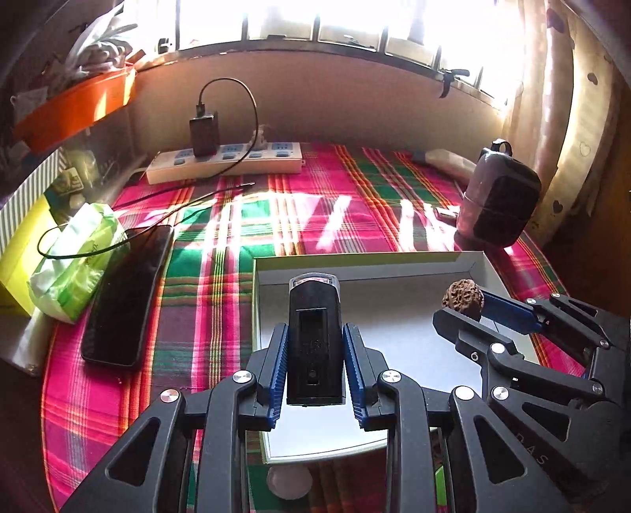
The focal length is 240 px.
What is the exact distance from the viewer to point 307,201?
297 mm

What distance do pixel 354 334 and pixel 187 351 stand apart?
13.5cm

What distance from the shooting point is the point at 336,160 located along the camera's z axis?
40.0 cm

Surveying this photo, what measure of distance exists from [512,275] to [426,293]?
0.174 metres

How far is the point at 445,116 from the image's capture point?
43.8 cm

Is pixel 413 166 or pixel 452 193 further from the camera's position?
pixel 413 166

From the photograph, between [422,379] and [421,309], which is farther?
[421,309]

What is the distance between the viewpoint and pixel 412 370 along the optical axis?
171 millimetres

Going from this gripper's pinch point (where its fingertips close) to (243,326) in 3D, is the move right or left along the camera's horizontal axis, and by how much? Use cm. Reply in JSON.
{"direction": "left", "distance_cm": 5.7}

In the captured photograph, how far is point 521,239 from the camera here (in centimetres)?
33.1

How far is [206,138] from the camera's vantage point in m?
0.301

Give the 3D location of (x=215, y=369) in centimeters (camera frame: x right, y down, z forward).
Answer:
(-7.3, 7.4, 15.8)

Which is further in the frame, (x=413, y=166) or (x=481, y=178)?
(x=413, y=166)

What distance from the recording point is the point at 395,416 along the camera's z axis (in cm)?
6.2

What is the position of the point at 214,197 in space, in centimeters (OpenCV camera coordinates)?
(-13.4, -9.4, 29.5)

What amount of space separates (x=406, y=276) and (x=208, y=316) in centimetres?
18.7

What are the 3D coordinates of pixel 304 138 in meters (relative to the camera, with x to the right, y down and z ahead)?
(-0.022, -0.274, 0.461)

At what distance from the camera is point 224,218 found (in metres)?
0.265

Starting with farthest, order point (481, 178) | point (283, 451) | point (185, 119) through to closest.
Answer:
1. point (185, 119)
2. point (481, 178)
3. point (283, 451)

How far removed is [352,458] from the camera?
12.6 centimetres

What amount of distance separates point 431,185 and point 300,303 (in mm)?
387

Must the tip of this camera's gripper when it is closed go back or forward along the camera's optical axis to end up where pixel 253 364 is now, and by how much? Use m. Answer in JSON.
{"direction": "back", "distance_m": 0.044}

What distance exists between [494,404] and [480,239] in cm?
27.9

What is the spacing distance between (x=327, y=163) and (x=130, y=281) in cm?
33.9

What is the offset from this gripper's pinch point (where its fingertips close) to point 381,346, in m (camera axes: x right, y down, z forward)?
(0.053, 0.028, 0.053)

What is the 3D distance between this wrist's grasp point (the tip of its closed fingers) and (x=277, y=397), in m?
0.058

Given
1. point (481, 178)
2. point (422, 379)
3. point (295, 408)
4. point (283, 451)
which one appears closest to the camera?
point (283, 451)
